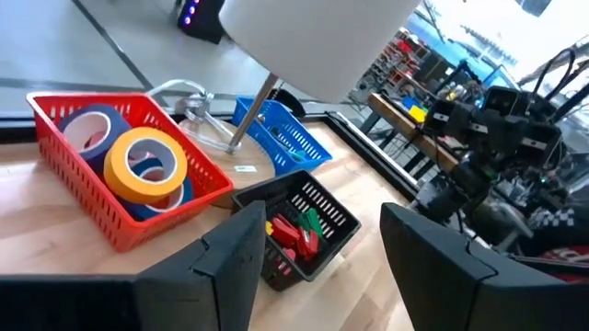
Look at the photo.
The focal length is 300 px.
Prompt: In this picture, how far from the camera is the spot at pixel (216, 72)? A rough figure will do. Tell me briefly.
Response: About 3.0 m.

Prompt: What's the depth to the spot at pixel (403, 64)? A rough figure will do. Tell me briefly.
Response: It's roughly 4.1 m from the lens.

Prompt: Between the spot at pixel (403, 64) and the spot at pixel (374, 83), how far is it? A rough figure will do. Tell me briefly.
Response: The distance is about 0.5 m.

Prompt: please estimate depth for the spot at pixel (223, 68)
A rough figure will do. Tell me briefly.
Response: About 3.2 m from the camera.

Prompt: What is the distance between the camera and the spot at pixel (374, 83)? A rough figure will do. Tell me briefly.
Response: Roughly 4.4 m from the viewpoint.

Prompt: Quick check: how far is the spot at pixel (175, 137) from the spot at pixel (216, 72)? A rough figure will do. Tell me briefly.
Response: 2.9 m

Prompt: I'm trying to figure out if the spot at pixel (175, 137) or the spot at pixel (80, 28) is closer to the camera. Which? Tell me briefly.
Response: The closer one is the spot at pixel (175, 137).

Prompt: How far back from the lens is the spot at pixel (456, 70)? A rough figure will do. Tell me briefly.
Response: Approximately 3.7 m.

